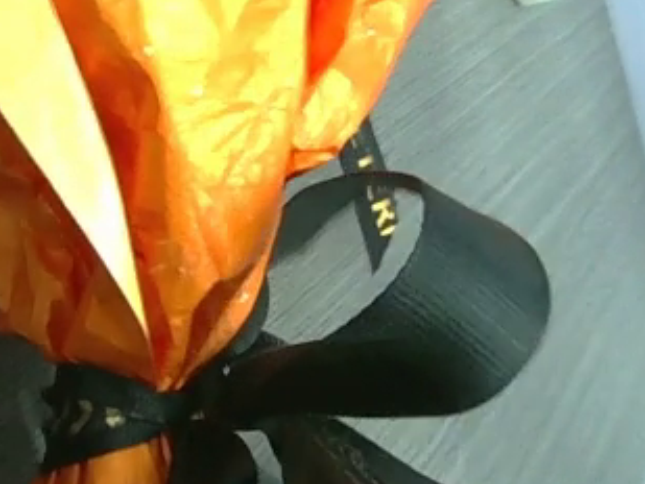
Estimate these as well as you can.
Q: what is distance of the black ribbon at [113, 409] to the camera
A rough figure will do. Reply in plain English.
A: 132 mm from the camera.
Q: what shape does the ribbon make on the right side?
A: It makes a big rounded loop.
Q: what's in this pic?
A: A close-up of crinkly orange wrapping gathered and tied with a black ribbon with gold lettering, over a grey streaked surface.
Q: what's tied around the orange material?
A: A black ribbon is tied around it.
